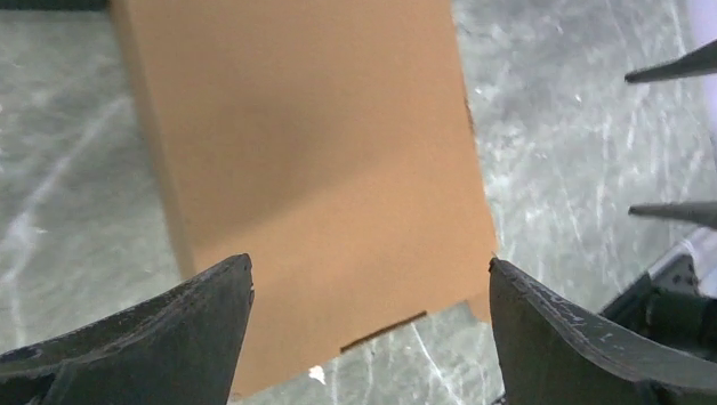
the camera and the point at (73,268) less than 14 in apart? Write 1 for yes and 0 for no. 1
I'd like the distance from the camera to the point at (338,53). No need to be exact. Around 11 in.
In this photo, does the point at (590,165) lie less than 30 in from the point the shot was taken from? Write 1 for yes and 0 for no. 1
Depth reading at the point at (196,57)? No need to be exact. Roughly 9 in from the viewpoint.
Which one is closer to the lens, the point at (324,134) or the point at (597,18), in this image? The point at (324,134), it seems.
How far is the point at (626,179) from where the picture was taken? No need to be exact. The point at (626,179) sits about 20 in away.
